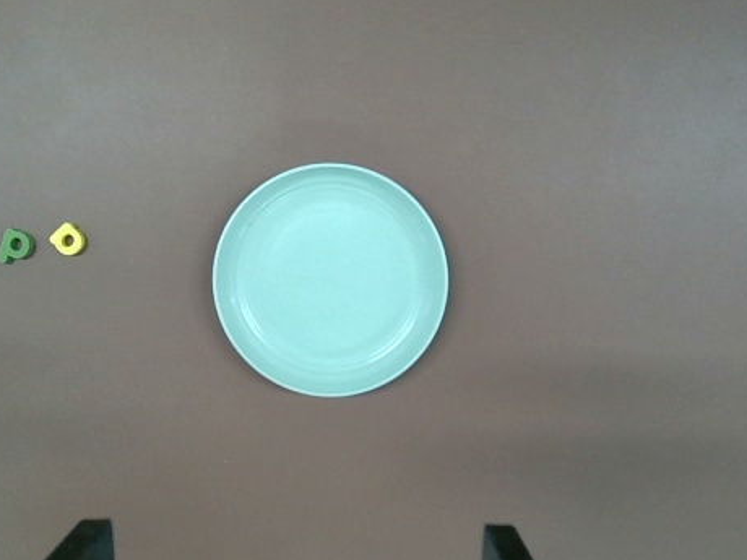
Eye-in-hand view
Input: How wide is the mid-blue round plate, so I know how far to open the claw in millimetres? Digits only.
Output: 197
